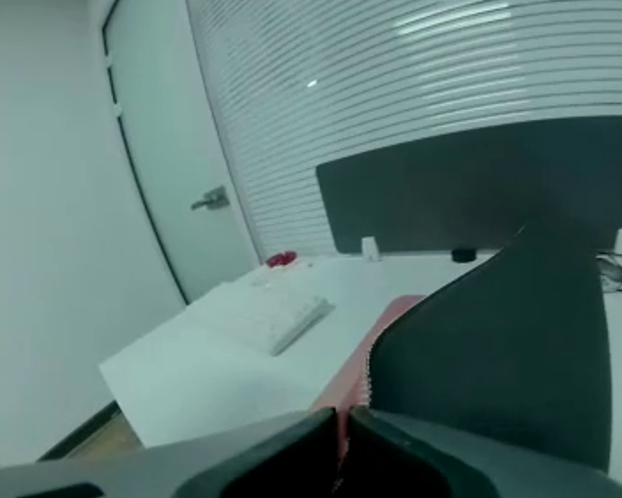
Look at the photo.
Question: Between the spot at pixel (188, 223) and the spot at pixel (497, 159), what's closest to the camera?
Answer: the spot at pixel (497, 159)

Question: What is the depth value of the spot at pixel (575, 181) in centimeters?
Answer: 31.3 centimeters

Question: What's the camera's distance to the spot at pixel (244, 292) in centimeters?
Answer: 57.7 centimeters

